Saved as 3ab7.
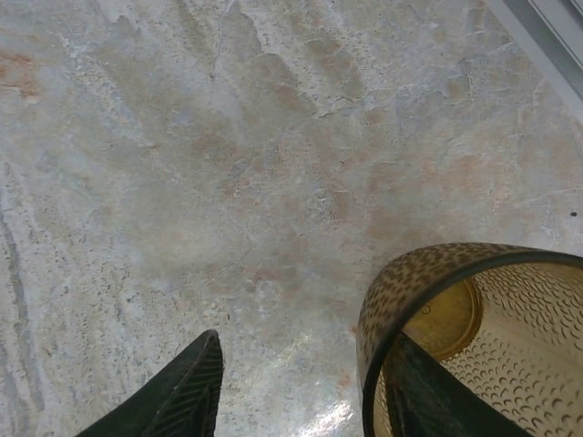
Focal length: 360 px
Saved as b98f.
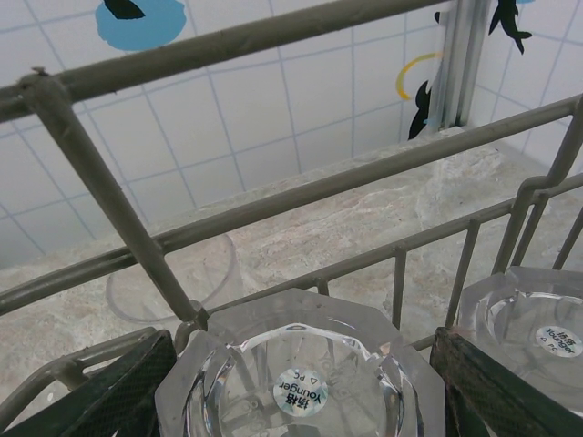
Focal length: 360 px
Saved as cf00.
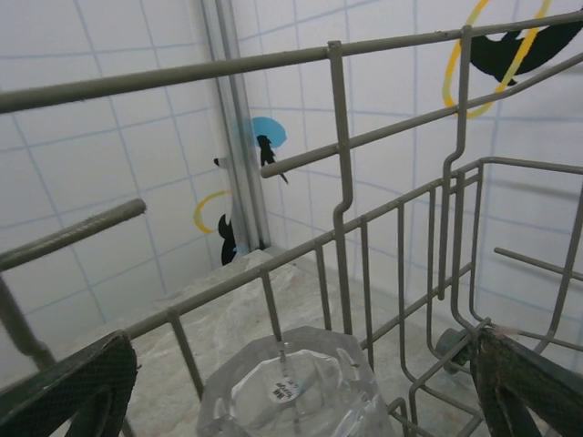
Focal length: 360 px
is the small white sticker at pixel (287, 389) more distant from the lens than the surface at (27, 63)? No.
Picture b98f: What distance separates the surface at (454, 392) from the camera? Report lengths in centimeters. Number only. 8.2
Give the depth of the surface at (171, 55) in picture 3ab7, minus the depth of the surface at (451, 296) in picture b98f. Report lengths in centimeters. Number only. -11.5
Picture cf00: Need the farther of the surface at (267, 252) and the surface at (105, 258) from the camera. surface at (267, 252)
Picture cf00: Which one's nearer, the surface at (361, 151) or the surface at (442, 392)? surface at (442, 392)
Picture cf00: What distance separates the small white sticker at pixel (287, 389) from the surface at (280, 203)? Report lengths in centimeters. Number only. 39.6
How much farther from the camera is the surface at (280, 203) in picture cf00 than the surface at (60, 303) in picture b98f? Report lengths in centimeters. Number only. 17.7
